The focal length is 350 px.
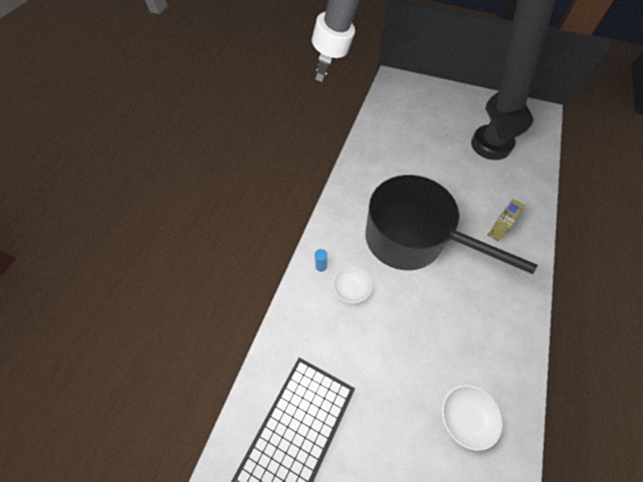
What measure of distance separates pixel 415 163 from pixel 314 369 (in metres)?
0.626

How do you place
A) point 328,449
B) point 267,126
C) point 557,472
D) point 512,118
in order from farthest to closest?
point 267,126 > point 557,472 > point 512,118 > point 328,449

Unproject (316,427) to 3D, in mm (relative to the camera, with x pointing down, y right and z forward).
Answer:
(350, -9, 667)

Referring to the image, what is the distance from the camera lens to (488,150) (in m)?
0.985

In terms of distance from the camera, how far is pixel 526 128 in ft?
3.018

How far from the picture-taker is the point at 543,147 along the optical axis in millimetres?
1034

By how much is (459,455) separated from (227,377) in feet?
3.433

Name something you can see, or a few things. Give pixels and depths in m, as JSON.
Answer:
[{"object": "bowl", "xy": [471, 417], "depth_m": 0.685}, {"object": "box", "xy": [505, 220], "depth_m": 0.831}, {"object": "pot", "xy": [420, 225], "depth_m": 0.900}]

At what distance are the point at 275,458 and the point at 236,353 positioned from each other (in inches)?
36.06

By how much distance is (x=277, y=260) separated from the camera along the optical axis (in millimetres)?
1728

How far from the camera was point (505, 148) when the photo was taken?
0.986 metres

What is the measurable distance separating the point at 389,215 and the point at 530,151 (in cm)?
48.5

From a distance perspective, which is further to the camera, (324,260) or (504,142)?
(504,142)

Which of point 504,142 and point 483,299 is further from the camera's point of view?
point 504,142

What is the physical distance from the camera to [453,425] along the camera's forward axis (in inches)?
26.65

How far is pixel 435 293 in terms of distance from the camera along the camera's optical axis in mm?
814

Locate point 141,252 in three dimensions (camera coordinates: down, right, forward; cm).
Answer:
(5.7, -89.2, 175.7)

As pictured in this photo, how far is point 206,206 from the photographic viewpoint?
189.1 centimetres
